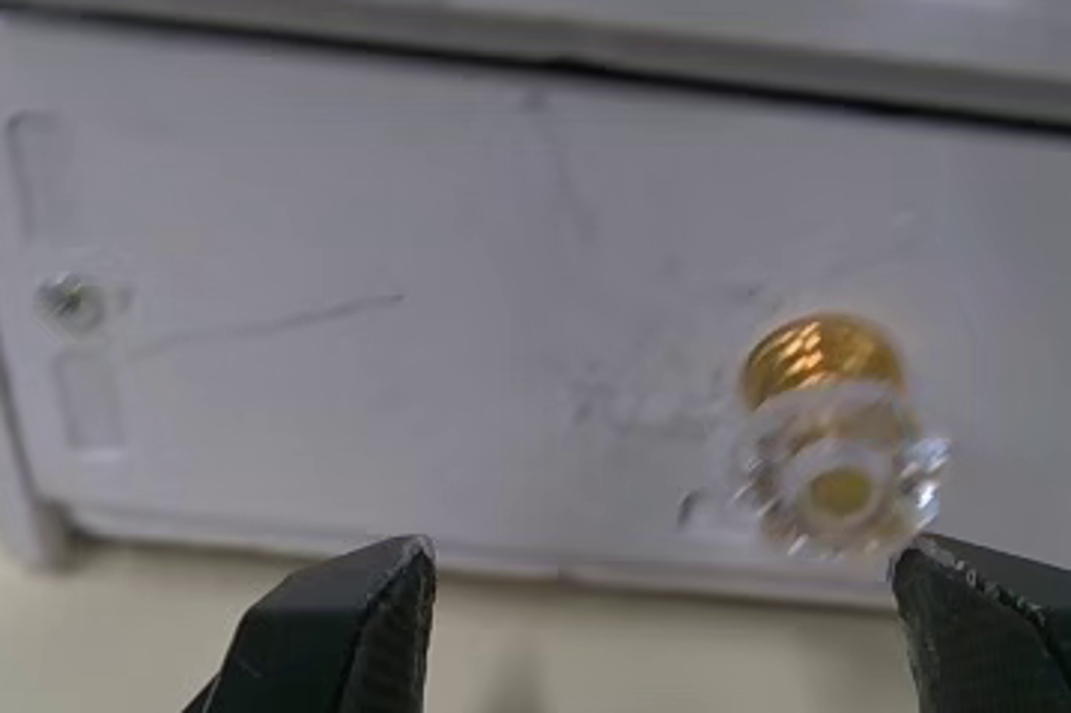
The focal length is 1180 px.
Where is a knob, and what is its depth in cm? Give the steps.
Position in the image: (839, 472)
Edges: (841, 317), (841, 556)
Size in pixels = 556 − 317 = 239 px
Actual size ≈ 2.1 cm
Distance from the camera = focal length × actual size ÷ size in pixels = 1180 × 2.1 ÷ 239 = 10.4 cm
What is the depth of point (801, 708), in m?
0.120
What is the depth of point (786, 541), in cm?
10.6
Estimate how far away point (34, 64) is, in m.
0.089
